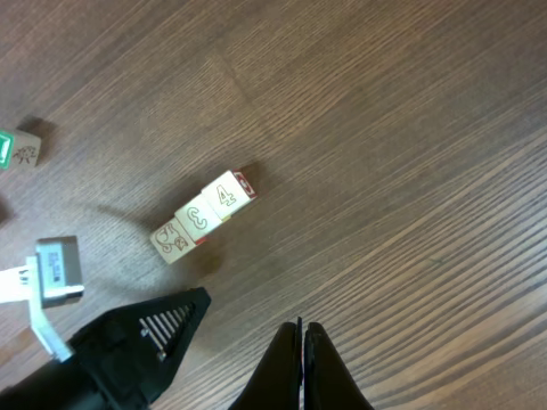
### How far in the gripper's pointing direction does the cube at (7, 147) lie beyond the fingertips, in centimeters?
The gripper's remaining advance to be level with the cube at (7, 147) is 22.9 centimeters.

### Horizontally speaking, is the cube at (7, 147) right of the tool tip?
No

